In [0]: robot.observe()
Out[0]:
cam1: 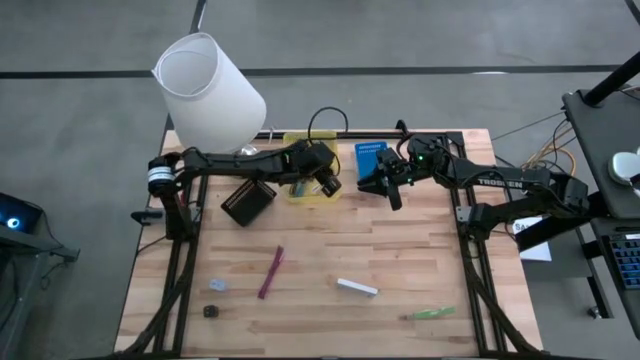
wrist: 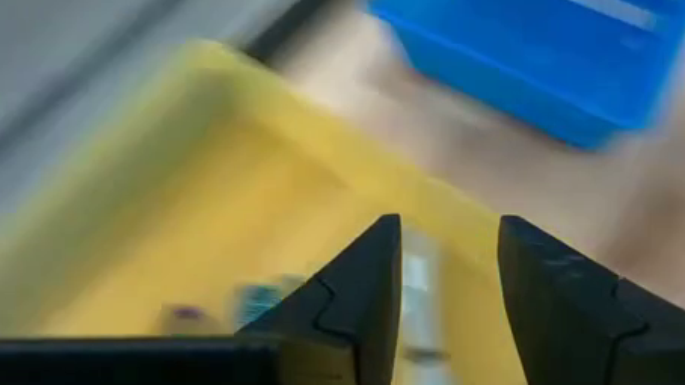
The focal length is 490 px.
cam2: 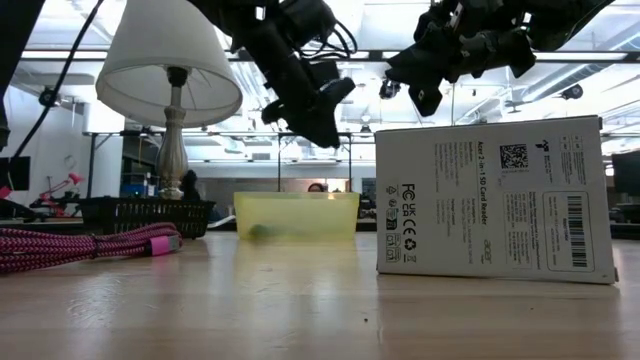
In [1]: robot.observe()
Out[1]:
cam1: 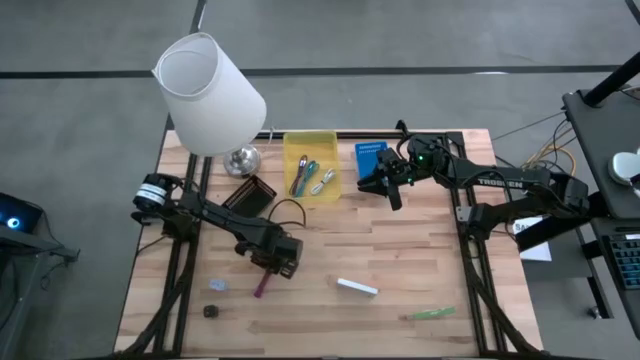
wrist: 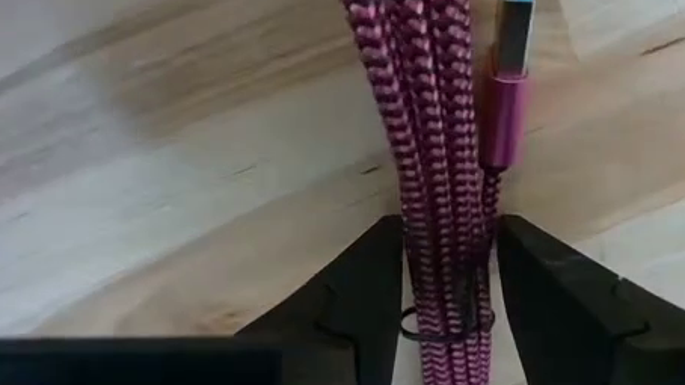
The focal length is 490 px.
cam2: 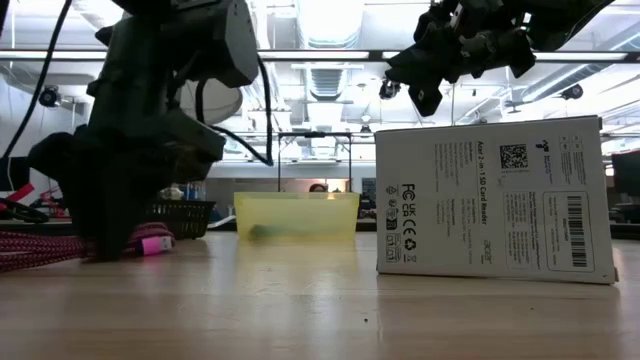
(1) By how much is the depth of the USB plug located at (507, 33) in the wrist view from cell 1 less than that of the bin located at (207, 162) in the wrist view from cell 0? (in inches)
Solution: 7.8 inches.
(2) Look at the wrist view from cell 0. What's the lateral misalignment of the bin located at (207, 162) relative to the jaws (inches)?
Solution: Left: 5.0 inches.
